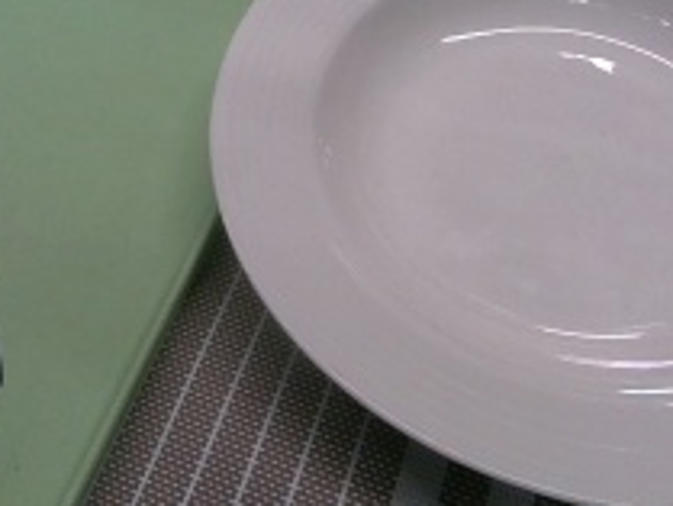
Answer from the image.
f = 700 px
Question: State how much farther from the camera the point at (x=584, y=56) is than the point at (x=349, y=456).
a: 2.1 in b: 3.1 in
Answer: a

Question: Q: distance between the point at (x=439, y=72) and the point at (x=342, y=40)?
a: 0.7 in b: 1.5 in c: 3.0 in d: 0.3 in
Answer: b

Question: At what distance from the camera does the point at (x=568, y=352) appear?
a: 4.7 in b: 2.9 in c: 7.7 in
Answer: c

Question: Find the distance between the point at (x=349, y=456) and the point at (x=516, y=340).
a: 2.2 in b: 3.9 in
Answer: a

